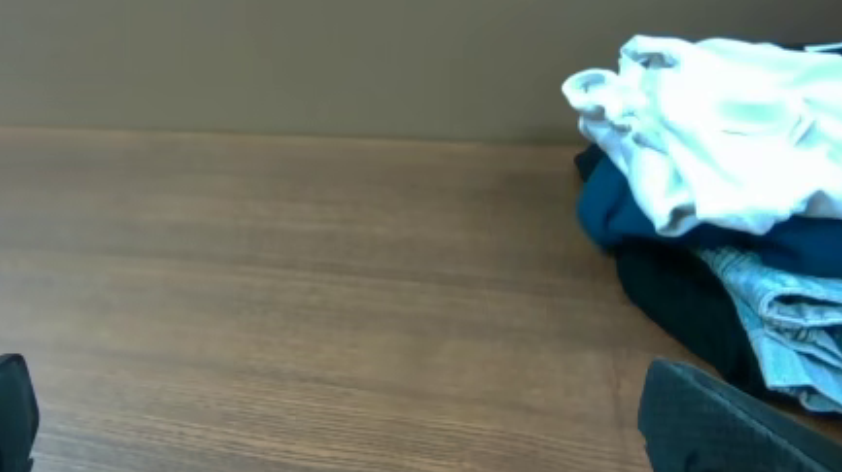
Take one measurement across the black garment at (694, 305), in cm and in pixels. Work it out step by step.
Physical span ≈ 10.9 cm
Edge pixels: (623, 241), (757, 362)
Apparent span = √((757 − 623)² + (362 − 241)²) = 181 px
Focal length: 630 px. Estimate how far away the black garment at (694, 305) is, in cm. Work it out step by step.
Depth = focal length × physical span ÷ apparent span = 630 × 10.9 ÷ 181 = 37.9 cm
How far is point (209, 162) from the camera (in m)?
0.606
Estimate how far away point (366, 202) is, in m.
0.521
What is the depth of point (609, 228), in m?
0.411
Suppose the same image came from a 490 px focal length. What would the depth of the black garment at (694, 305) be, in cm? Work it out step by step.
Depth = focal length × physical span ÷ apparent span = 490 × 10.9 ÷ 181 = 29.5 cm
